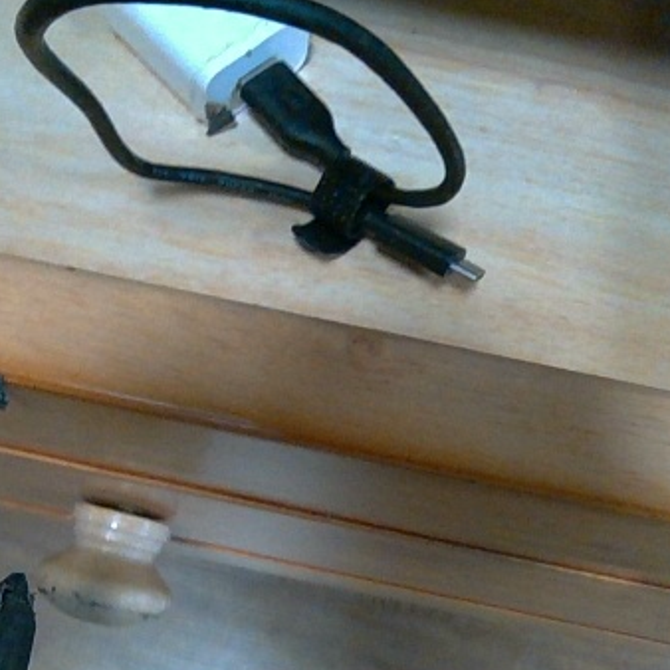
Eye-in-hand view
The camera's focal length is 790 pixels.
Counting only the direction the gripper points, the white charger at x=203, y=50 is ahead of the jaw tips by 14.5 centimetres.
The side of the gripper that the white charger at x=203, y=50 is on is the left.
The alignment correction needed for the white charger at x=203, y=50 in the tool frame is 2.8 centimetres left and 5.0 centimetres up.
